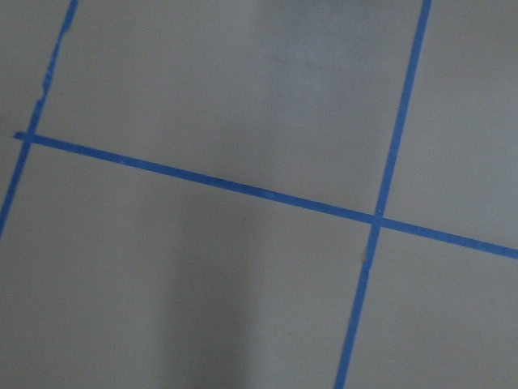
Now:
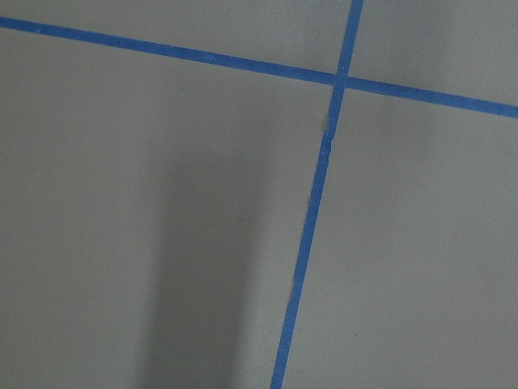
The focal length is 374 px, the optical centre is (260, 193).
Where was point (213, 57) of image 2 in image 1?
[272, 193]
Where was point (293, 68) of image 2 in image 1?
[338, 208]
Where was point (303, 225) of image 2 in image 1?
[343, 342]
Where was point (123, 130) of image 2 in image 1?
[190, 249]
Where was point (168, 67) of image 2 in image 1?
[233, 199]
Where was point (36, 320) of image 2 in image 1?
out of view
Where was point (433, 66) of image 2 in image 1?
[452, 214]
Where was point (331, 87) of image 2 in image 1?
[369, 225]
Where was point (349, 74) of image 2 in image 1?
[385, 216]
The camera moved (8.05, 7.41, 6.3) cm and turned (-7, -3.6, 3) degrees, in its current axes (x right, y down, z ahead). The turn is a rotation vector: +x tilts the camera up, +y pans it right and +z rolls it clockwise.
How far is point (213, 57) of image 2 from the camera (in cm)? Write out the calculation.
Match in image 1: (272, 193)
Lens distortion: small
Corrected for the turn = (272, 193) rotated by (7, 3.6, -3) degrees = (295, 146)
Shift in y = 146 - 57 = 89 px
Pixels from centre = 146 - 193 = -47 px
Depth = (focal length × move down - pixels from centre × move ahead) / shift = (374 × 7.41 - (-47) × 6.3) / 89 = (2771.34 - (-296.1)) / 89 = 3067.44 / 89 = 34.5 cm
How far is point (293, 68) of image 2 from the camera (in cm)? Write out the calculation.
Match in image 1: (338, 208)
Lens distortion: small
Corrected for the turn = (338, 208) rotated by (7, 3.6, -3) degrees = (363, 157)
Shift in y = 157 - 68 = 89 px
Pixels from centre = 157 - 193 = -36 px
Depth = (focal length × move down - pixels from centre × move ahead) / shift = (374 × 7.41 - (-36) × 6.3) / 89 = (2771.34 - (-226.8)) / 89 = 2998.14 / 89 = 33.7 cm
